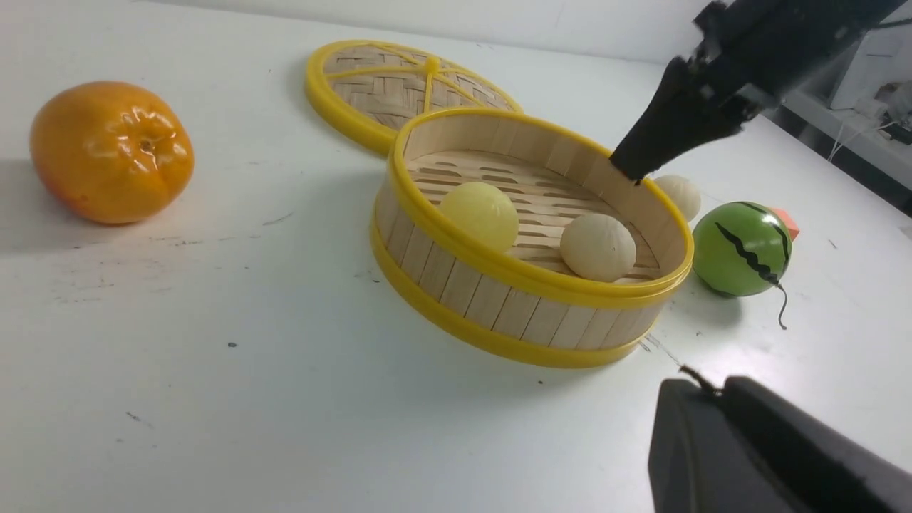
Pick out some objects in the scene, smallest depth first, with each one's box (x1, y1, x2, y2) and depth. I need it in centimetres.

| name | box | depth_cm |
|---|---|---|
| orange pumpkin | [30, 81, 194, 224] | 33.6 |
| yellow bamboo steamer basket | [371, 108, 694, 368] | 37.1 |
| round yellow bun | [439, 182, 519, 252] | 40.6 |
| green toy watermelon | [693, 202, 792, 296] | 48.7 |
| yellow bamboo steamer lid | [305, 41, 522, 156] | 56.8 |

